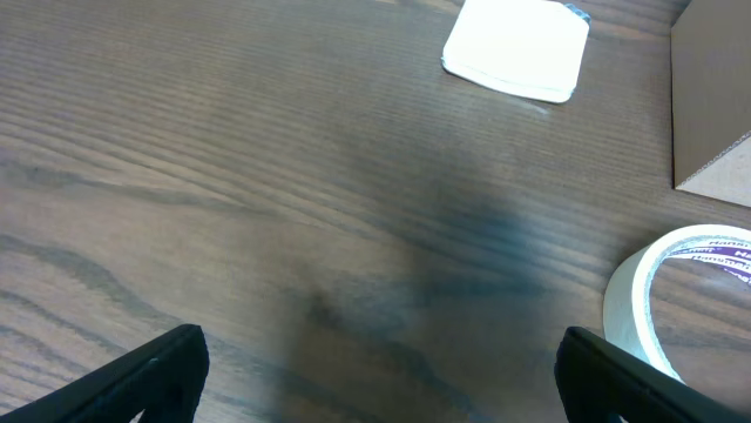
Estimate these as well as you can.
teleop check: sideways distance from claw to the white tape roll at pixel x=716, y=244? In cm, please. right 15.3
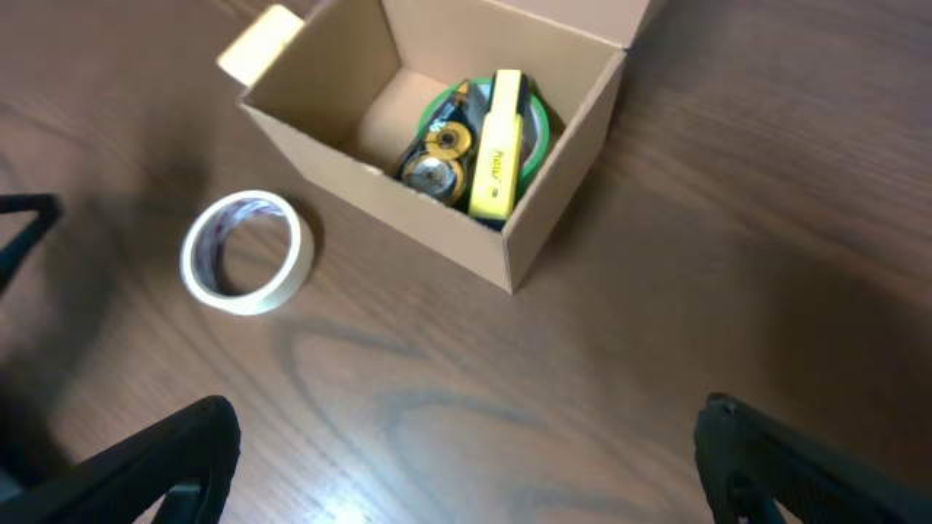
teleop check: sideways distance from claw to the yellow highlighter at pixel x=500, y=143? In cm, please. right 2.2
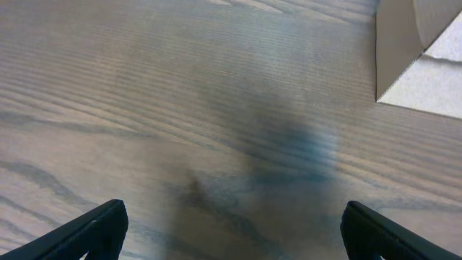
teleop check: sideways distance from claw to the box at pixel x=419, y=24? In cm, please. right 13.2
